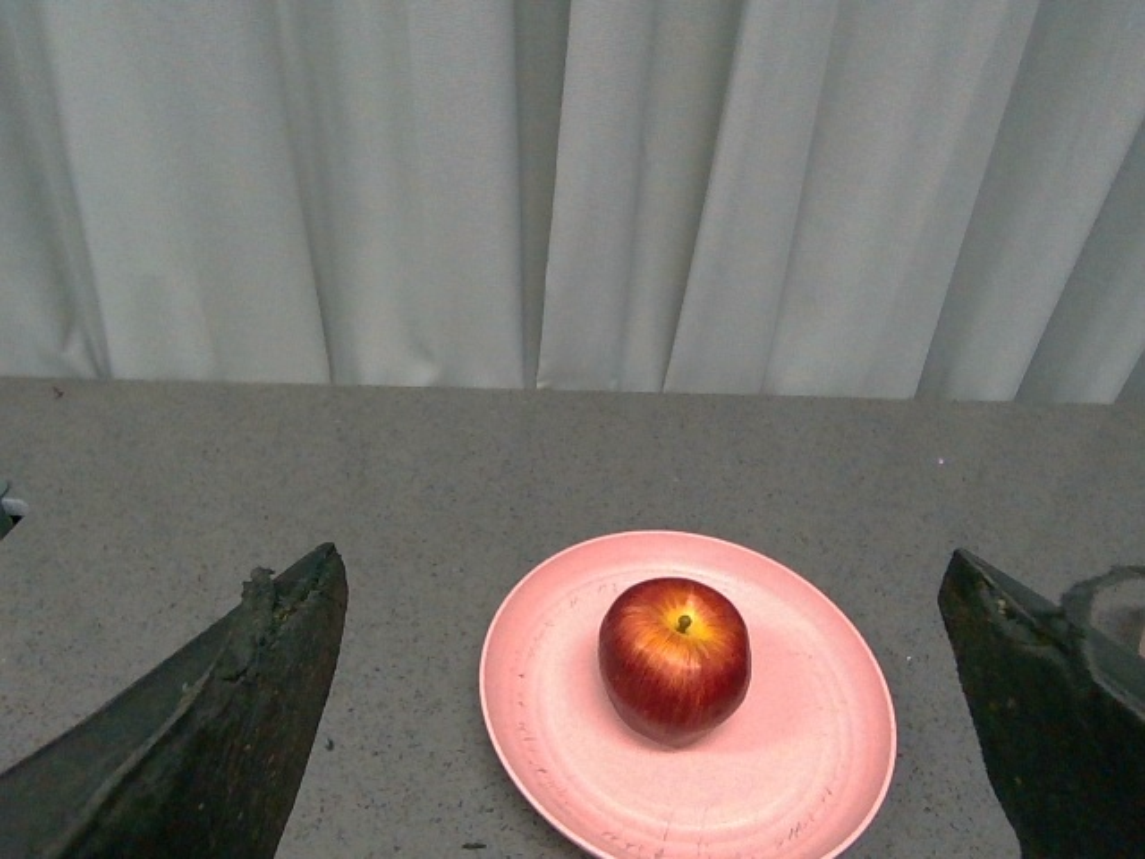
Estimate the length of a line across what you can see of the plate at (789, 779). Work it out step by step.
Real size ≈ 22.4 cm
Edge pixels: (480, 695), (888, 695)
Apparent size = 888 − 480 = 408 px
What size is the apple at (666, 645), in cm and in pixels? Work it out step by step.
Real size ≈ 8.1 cm
Edge pixels: (628, 588), (718, 723)
Apparent size = √((718 − 628)² + (723 − 588)²) = 162 px
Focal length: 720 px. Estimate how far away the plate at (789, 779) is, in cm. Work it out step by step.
Distance from the camera = focal length × real size ÷ apparent size = 720 × 22.4 ÷ 408 = 39.5 cm
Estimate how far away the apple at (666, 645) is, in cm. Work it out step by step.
Distance from the camera = focal length × real size ÷ apparent size = 720 × 8.1 ÷ 162 = 36.0 cm
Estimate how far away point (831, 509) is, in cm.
57.5
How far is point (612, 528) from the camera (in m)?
0.536
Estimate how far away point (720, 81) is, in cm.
56.7
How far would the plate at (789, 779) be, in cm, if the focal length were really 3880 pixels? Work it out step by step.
Distance from the camera = focal length × real size ÷ apparent size = 3880 × 22.4 ÷ 408 = 213.0 cm
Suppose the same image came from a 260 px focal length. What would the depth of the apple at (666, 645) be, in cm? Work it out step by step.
Distance from the camera = focal length × real size ÷ apparent size = 260 × 8.1 ÷ 162 = 13.0 cm
